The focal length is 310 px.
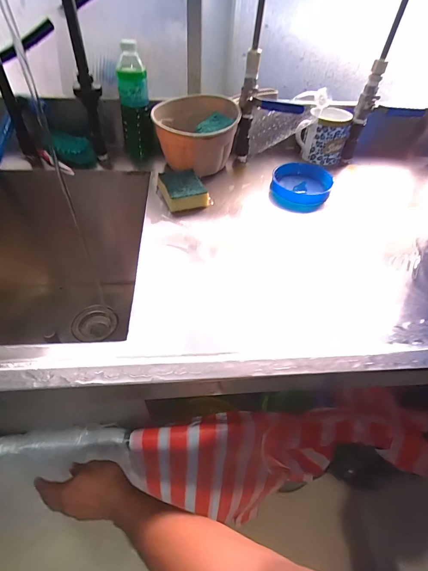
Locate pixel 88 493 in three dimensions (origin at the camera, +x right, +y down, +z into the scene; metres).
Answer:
(-0.170, 0.281, 0.423)

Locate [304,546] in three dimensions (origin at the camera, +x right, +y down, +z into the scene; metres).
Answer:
(0.348, 1.001, 1.199)

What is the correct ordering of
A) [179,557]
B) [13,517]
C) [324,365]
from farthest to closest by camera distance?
1. [13,517]
2. [324,365]
3. [179,557]

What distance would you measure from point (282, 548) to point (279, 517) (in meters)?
0.10

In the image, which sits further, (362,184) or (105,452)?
(362,184)

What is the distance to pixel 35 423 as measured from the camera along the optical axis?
59.7 cm

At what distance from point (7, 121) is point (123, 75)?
260 millimetres

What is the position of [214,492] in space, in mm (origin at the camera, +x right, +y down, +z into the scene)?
(0, 420, 634)

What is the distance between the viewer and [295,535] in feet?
4.02

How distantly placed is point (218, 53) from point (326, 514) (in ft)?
5.26

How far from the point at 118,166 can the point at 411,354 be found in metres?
0.69

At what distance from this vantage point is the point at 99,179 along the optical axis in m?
0.72

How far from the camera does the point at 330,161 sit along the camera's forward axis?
72.7 centimetres

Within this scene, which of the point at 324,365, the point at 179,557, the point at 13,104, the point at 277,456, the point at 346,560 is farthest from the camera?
the point at 346,560

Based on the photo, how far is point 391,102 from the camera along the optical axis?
72.9 centimetres

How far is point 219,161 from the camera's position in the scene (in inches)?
25.89

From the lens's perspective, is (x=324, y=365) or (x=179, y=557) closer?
(x=179, y=557)

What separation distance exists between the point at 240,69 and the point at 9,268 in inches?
32.63

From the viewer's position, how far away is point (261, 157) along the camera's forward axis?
72.9cm

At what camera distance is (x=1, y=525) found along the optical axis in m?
0.72

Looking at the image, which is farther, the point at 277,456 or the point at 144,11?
the point at 144,11

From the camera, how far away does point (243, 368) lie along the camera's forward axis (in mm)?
368

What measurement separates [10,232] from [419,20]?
103.2 centimetres
